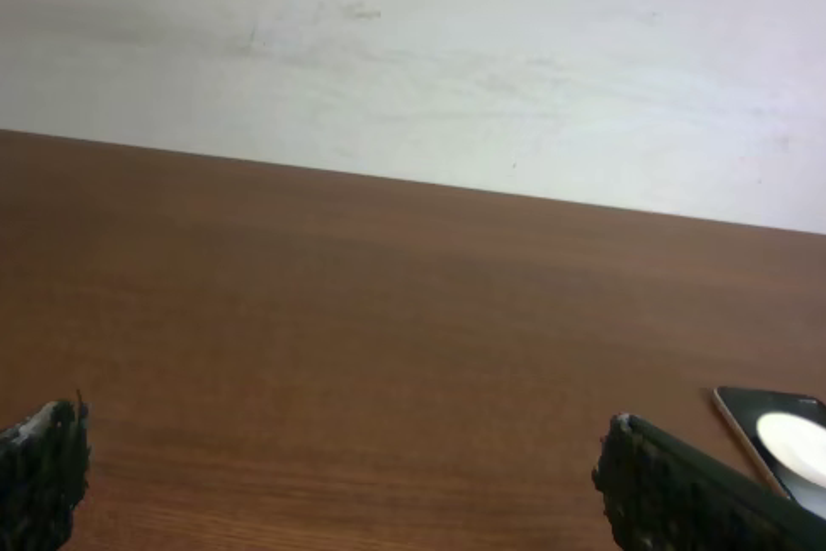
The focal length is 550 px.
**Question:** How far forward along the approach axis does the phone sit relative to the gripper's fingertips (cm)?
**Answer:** 15.8 cm

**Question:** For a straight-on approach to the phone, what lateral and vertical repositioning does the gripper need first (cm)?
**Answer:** 26.7 cm to the right, then 18.0 cm down

